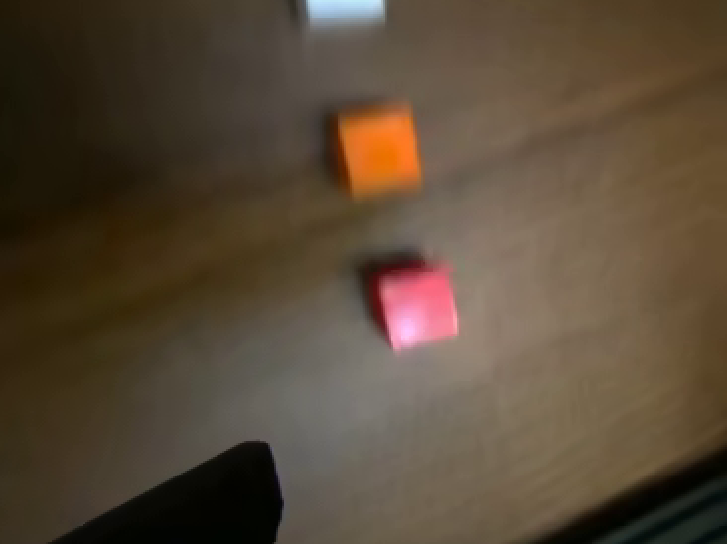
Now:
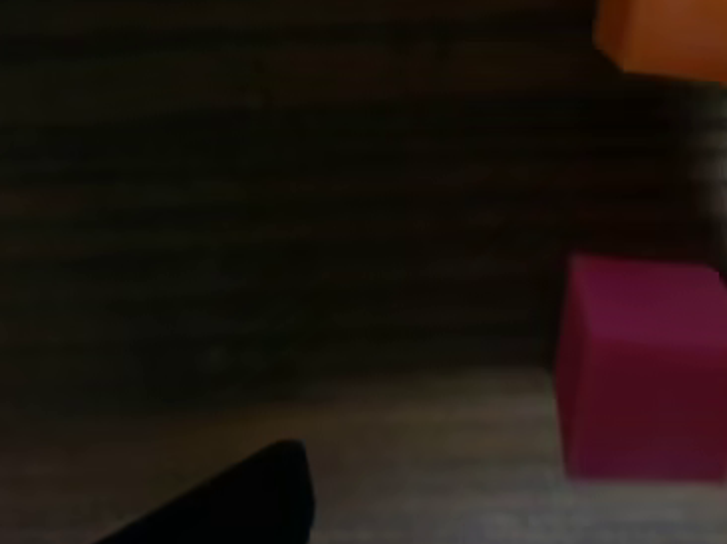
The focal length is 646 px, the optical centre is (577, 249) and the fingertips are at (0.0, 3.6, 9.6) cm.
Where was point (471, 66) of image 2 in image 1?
[300, 217]
